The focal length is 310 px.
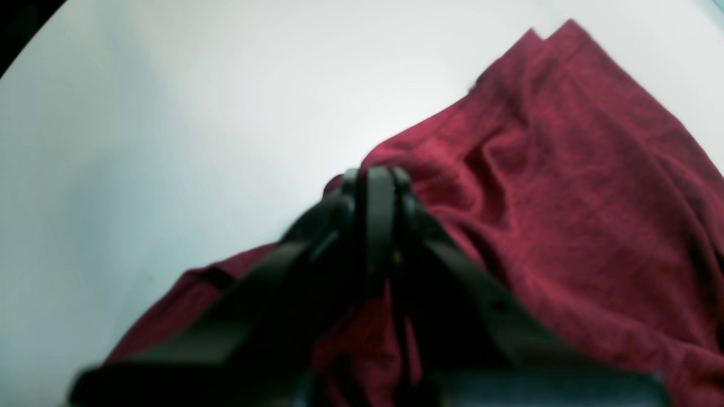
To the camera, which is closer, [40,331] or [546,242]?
[40,331]

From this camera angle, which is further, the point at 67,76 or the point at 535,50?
the point at 535,50

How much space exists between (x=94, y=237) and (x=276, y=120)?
0.347 ft

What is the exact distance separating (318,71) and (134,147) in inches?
4.29

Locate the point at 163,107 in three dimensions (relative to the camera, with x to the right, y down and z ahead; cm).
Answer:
(-11.3, -5.5, 16.8)

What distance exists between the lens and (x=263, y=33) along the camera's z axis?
191 millimetres

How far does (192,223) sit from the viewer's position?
153 millimetres

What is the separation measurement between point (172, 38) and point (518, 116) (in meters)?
0.216

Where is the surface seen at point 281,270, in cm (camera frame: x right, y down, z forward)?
(-2.0, 1.5, 7.1)

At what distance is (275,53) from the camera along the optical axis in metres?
0.188

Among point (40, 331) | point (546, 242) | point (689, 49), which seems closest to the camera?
point (40, 331)

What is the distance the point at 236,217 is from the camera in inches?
6.22

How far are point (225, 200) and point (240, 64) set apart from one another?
85mm

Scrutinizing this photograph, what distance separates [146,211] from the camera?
0.496 feet

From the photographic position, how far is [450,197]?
6.66 inches

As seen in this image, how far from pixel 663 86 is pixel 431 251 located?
285mm

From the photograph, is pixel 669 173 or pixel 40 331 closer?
pixel 40 331

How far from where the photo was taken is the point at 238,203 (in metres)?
0.160

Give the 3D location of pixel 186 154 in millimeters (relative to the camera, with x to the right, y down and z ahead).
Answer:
(-96, -28, 162)

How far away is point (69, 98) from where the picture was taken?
161 mm

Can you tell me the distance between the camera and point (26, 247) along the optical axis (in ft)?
0.454

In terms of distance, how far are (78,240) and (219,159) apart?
0.240ft

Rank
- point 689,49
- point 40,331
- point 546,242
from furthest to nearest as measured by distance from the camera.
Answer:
point 689,49 > point 546,242 > point 40,331
